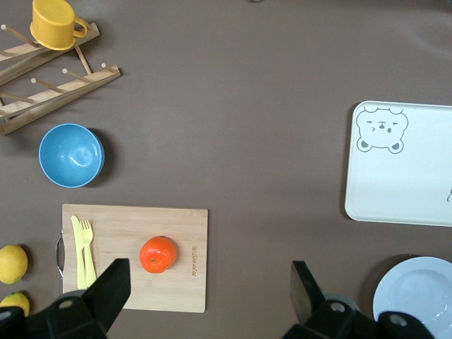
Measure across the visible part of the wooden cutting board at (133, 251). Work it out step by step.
Actual span ≈ 23.3 cm
Opposite edges: (131, 308), (135, 207)
Apparent span = √((135 - 131)² + (308 - 207)²) = 101 px
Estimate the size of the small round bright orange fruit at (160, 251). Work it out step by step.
Actual span ≈ 7.7 cm
Opposite edges: (144, 268), (171, 241)
Apparent span = √((171 - 144)² + (268 - 241)²) = 38 px
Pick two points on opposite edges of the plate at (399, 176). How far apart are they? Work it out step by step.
Actual span ≈ 26.7 cm
Opposite edges: (397, 222), (405, 103)
Apparent span = √((405 - 397)² + (222 - 103)²) = 119 px
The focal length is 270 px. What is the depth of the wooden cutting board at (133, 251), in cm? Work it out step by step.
Depth = focal length × actual span / apparent span = 270 × 23.3 / 101 = 62.3 cm
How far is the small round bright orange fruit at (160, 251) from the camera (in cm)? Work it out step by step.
Depth = focal length × actual span / apparent span = 270 × 7.7 / 38 = 54.7 cm
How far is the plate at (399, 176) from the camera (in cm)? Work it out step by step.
Depth = focal length × actual span / apparent span = 270 × 26.7 / 119 = 60.6 cm
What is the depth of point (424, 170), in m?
0.606
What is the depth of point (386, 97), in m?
0.604
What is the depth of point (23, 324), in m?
0.101
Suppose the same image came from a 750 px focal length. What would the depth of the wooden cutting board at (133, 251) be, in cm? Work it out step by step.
Depth = focal length × actual span / apparent span = 750 × 23.3 / 101 = 173.0 cm
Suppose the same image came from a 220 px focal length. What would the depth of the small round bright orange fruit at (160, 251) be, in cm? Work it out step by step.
Depth = focal length × actual span / apparent span = 220 × 7.7 / 38 = 44.6 cm
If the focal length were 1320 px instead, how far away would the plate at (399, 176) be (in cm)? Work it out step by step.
Depth = focal length × actual span / apparent span = 1320 × 26.7 / 119 = 296.2 cm
